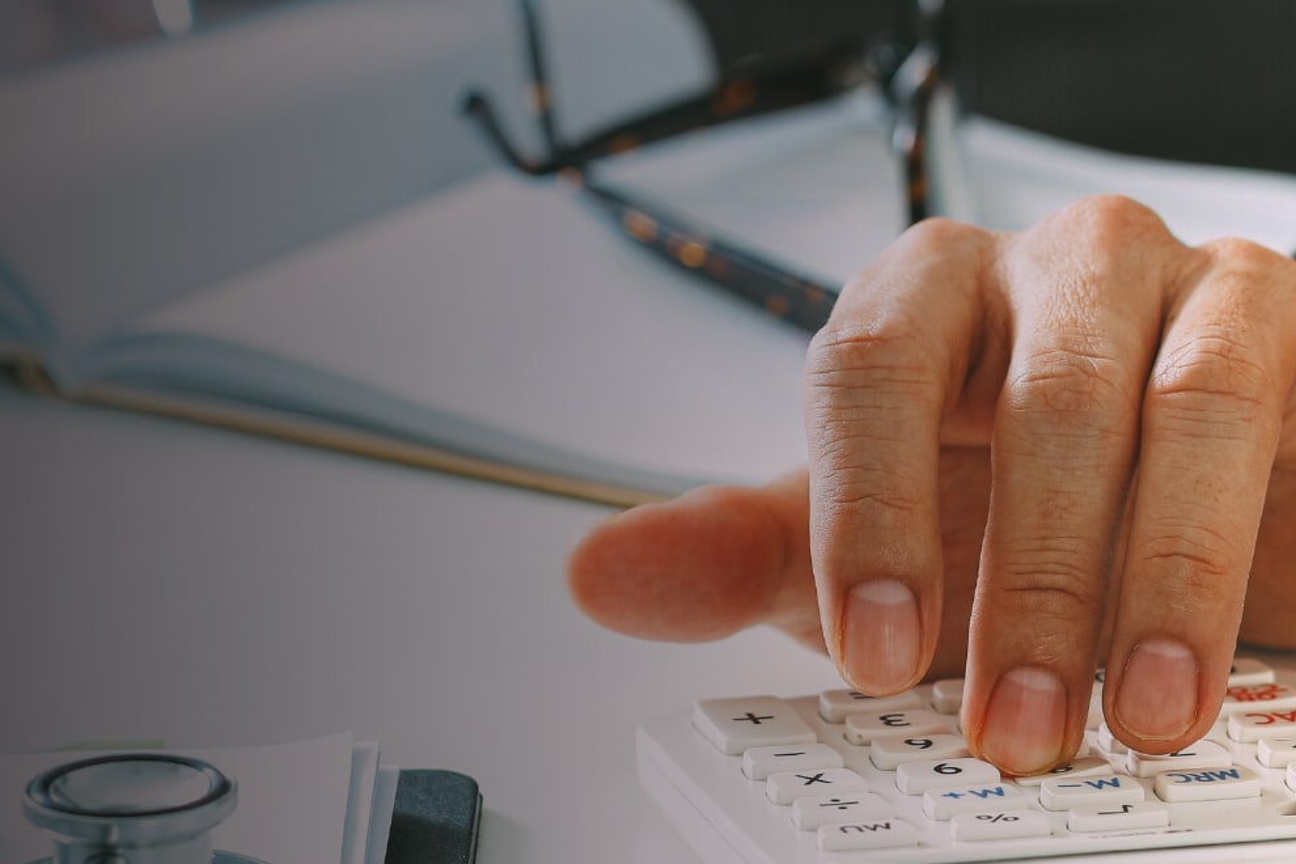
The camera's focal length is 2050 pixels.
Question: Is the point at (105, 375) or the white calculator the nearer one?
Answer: The white calculator.

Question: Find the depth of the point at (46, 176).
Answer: About 16.0 inches.

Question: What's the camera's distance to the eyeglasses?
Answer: About 19.4 inches.

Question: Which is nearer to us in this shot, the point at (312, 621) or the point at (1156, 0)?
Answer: The point at (312, 621).

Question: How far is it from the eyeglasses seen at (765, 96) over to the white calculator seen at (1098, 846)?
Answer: About 10.3 inches.

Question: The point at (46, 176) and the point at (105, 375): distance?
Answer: About 1.6 inches.

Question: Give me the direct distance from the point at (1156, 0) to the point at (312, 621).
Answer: About 12.0 inches.

